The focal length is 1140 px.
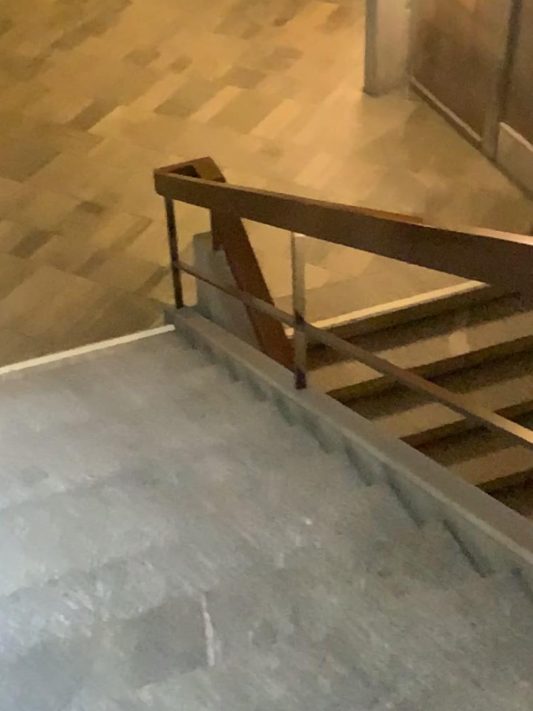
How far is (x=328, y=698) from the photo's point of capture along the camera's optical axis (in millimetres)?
2519

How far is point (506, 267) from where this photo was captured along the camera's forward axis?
8.25ft

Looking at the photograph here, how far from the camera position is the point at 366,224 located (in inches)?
118

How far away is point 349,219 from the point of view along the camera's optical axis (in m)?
3.06

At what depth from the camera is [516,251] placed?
2491mm

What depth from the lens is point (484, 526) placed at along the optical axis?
299cm

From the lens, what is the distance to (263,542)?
337cm

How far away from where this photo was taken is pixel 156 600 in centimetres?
310

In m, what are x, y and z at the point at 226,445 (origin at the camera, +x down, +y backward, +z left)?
(0.33, -4.24, 0.15)

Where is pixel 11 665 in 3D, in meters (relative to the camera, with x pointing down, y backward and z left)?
(0.78, -2.87, 0.64)

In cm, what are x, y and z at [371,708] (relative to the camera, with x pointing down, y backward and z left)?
(74, -245, -22)

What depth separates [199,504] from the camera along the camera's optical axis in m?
3.74
